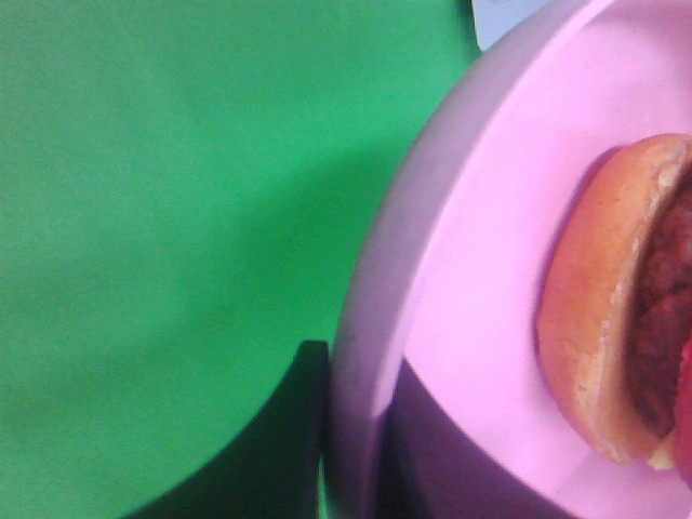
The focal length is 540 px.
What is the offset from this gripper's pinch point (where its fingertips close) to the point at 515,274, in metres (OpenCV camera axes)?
(0.046, -0.022, 0.028)

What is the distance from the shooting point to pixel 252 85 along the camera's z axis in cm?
27.7

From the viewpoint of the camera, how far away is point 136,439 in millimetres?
265

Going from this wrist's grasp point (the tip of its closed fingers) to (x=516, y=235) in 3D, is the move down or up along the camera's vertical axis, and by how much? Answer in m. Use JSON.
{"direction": "up", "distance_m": 0.032}

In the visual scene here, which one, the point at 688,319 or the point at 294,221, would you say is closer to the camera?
the point at 688,319

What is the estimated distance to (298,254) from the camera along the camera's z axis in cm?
30.6

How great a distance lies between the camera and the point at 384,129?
0.332 m

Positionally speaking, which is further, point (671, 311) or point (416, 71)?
point (416, 71)

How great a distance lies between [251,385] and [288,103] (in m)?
0.155

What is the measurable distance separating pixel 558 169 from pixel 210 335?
197 millimetres

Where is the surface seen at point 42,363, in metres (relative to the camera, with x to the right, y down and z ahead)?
(-0.131, 0.054, 0.236)

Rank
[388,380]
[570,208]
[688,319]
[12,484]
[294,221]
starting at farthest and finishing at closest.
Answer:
1. [294,221]
2. [12,484]
3. [570,208]
4. [688,319]
5. [388,380]

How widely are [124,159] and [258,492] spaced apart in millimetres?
214

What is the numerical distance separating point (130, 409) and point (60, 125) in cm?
13.4

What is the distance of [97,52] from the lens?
23.3 centimetres

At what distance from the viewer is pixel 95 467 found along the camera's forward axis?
10.02 inches

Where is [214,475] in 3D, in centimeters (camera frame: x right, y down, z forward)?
(-1.6, 2.8, 6.5)

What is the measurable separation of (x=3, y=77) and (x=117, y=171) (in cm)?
5.5

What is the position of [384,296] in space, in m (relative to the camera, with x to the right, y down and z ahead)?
(0.006, 0.009, 0.088)

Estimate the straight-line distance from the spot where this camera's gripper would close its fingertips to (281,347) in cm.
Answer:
19.3

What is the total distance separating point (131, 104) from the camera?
244mm

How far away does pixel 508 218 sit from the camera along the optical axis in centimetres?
14.2

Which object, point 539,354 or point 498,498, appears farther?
point 539,354

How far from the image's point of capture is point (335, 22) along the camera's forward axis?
0.988 feet

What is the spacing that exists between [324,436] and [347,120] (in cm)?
24.4

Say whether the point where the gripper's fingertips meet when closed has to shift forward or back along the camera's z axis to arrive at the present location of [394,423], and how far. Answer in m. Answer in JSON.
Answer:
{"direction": "back", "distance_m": 0.032}

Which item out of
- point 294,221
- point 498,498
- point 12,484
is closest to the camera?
point 498,498
